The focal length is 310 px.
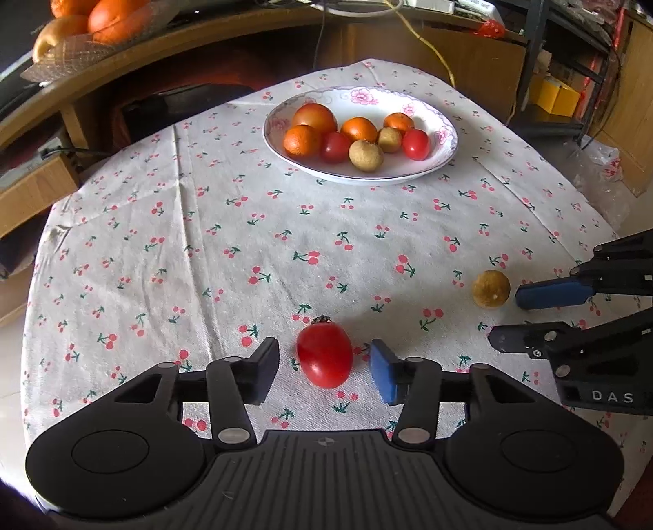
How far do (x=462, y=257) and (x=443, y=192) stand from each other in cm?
7.3

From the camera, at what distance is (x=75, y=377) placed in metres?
0.151

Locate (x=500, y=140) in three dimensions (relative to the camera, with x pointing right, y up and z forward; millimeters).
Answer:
(214, 164, 301)

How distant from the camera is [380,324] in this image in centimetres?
18.0

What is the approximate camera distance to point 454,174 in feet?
0.859

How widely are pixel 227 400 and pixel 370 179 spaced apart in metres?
0.175

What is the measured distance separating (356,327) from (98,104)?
0.455 metres

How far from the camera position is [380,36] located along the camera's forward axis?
0.346m

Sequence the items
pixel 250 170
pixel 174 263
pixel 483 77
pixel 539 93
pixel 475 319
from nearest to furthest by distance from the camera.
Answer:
pixel 475 319
pixel 174 263
pixel 250 170
pixel 483 77
pixel 539 93

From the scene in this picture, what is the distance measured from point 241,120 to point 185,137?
0.073 m

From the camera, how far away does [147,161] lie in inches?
11.60

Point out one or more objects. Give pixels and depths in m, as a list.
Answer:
- cloth-covered counter (245,228): 0.226 m
- plate (447,135): 0.250 m
- cherry tomato (325,354): 0.136 m

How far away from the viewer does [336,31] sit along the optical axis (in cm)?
36.0

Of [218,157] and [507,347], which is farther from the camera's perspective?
[218,157]

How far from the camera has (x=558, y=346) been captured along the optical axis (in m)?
0.110

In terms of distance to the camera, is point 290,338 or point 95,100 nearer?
point 290,338

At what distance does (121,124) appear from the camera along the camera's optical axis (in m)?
0.318

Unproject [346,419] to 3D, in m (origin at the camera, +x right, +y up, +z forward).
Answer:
(0.012, -0.077, 0.150)
